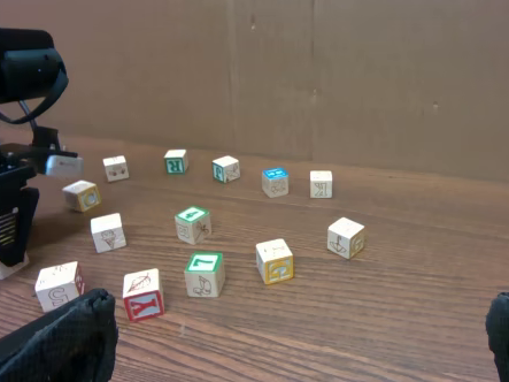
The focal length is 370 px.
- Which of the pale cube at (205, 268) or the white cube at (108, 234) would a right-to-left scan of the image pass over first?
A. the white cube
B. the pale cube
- B
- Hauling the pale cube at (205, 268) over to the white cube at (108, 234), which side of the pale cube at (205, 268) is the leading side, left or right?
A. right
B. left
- B
